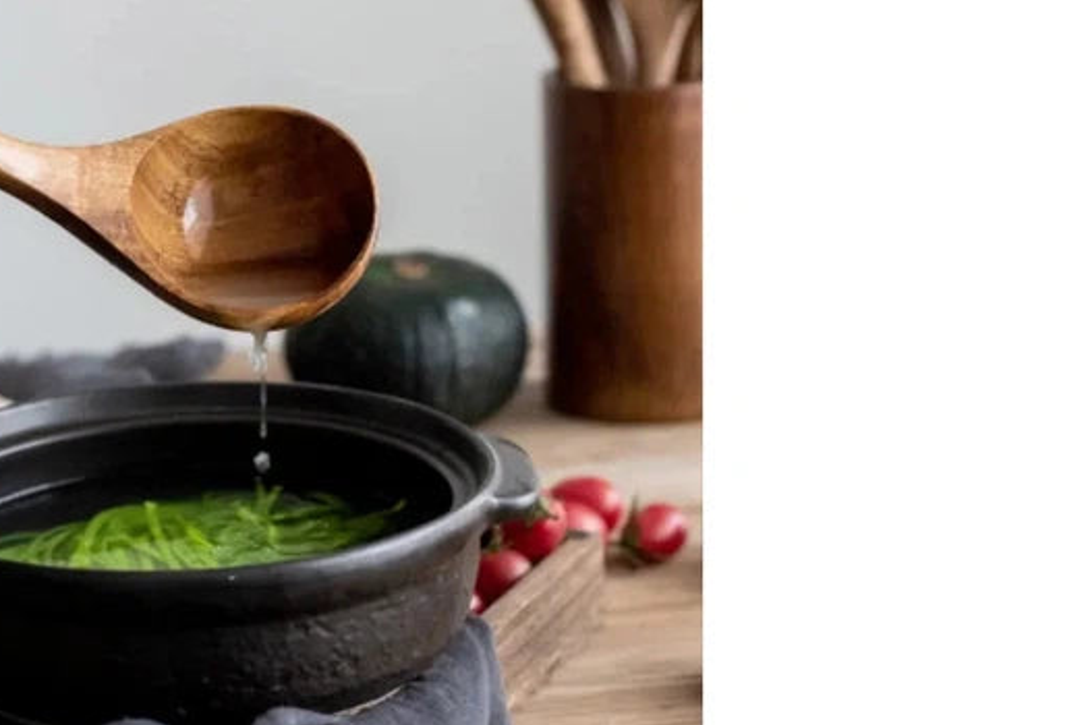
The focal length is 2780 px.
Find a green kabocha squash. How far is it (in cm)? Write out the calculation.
Location: (419, 336)
Edges: (287, 332), (527, 338)
Size in the image = √((527 - 287)² + (338 - 332)²) = 240 px
Actual size ≈ 10.0 cm
Depth = focal length · actual size / size in the image = 2780 · 10.0 / 240 = 115.8 cm
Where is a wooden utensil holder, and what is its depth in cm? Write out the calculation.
Location: (624, 251)
Edges: (620, 90), (628, 421)
Size in the image = √((628 - 620)² + (421 - 90)²) = 331 px
Actual size ≈ 13.9 cm
Depth = focal length · actual size / size in the image = 2780 · 13.9 / 331 = 116.7 cm
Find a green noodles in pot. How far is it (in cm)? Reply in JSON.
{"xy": [202, 533], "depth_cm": 85.8}
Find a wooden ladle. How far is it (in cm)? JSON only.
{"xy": [119, 199], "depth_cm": 84.8}
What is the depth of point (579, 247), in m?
1.176
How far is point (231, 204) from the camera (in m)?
0.879
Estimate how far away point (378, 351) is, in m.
1.154
